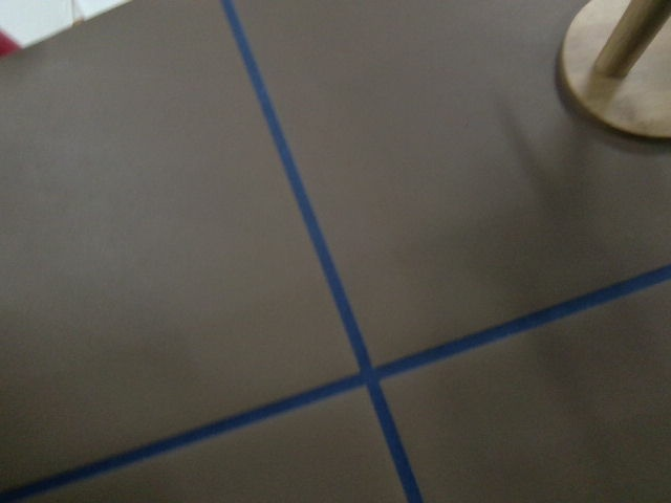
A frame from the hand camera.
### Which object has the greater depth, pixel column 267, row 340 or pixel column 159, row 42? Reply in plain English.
Of the pair pixel column 267, row 340 and pixel column 159, row 42, the one farther out is pixel column 159, row 42.

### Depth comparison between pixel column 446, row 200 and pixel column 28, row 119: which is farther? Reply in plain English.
Ranking pixel column 446, row 200 and pixel column 28, row 119 by depth, the farther comes out as pixel column 28, row 119.

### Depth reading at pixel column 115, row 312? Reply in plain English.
The camera is separated from pixel column 115, row 312 by 37.9 cm.

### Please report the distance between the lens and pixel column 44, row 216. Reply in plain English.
The distance from the camera to pixel column 44, row 216 is 40.5 cm.

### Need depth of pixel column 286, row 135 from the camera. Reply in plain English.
The photo places pixel column 286, row 135 at a depth of 38.7 cm.

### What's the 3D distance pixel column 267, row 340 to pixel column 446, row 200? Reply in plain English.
From pixel column 267, row 340 to pixel column 446, row 200 it is 16.6 cm.

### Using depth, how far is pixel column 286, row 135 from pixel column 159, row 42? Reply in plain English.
Measured in 3D, the distance from pixel column 286, row 135 to pixel column 159, row 42 is 14.9 cm.

